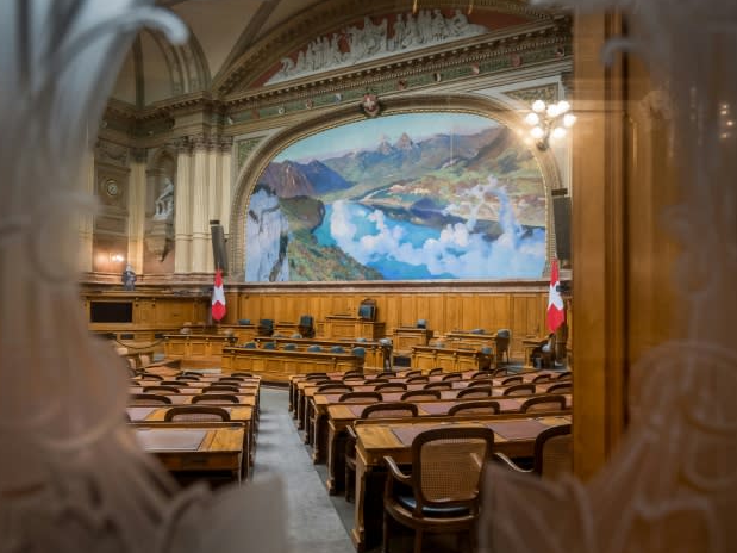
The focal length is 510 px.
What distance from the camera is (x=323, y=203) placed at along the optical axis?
50.9ft

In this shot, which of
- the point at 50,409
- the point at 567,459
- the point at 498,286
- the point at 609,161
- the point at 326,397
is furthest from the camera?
the point at 498,286

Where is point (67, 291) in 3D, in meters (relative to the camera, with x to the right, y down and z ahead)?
(-0.53, 0.03, 0.89)

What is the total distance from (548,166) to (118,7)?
12.8m

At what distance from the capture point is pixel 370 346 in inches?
423

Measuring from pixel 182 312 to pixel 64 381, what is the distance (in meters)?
14.8

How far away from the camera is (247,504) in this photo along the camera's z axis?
0.92 m

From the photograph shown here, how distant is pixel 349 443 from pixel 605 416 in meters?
2.94

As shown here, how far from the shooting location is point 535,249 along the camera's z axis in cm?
1274

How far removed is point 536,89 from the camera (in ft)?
41.9

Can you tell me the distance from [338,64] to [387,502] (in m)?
14.3

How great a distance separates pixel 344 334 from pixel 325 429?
8982 mm

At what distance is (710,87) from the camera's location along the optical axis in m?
0.97

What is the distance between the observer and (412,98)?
14240mm

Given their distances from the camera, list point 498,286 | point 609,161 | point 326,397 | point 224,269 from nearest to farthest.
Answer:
point 609,161, point 326,397, point 498,286, point 224,269

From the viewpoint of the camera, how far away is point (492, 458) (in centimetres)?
267

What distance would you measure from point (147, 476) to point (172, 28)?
31.8 inches

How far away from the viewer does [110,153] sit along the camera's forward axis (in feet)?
54.4

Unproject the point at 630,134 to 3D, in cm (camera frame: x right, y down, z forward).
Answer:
(60, -32, 117)

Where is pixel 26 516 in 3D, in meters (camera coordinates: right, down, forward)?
(-0.58, 0.41, 0.86)

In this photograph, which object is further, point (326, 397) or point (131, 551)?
point (326, 397)

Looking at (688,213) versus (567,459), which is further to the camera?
(567,459)

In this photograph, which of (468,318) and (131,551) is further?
(468,318)
